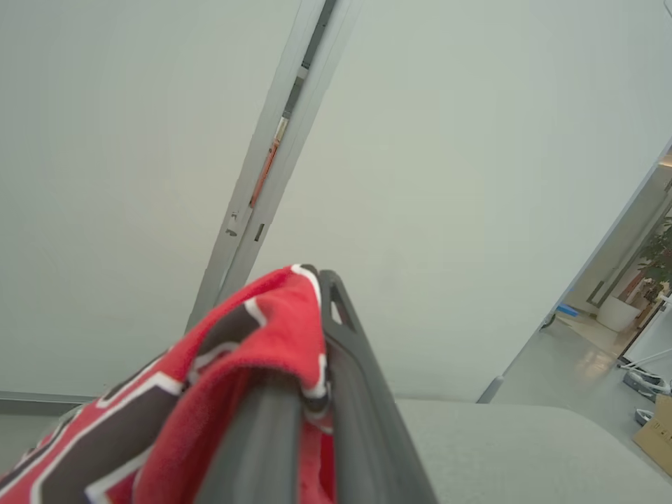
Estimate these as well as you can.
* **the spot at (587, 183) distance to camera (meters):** 0.911
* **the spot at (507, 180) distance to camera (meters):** 0.794
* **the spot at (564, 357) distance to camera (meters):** 2.542
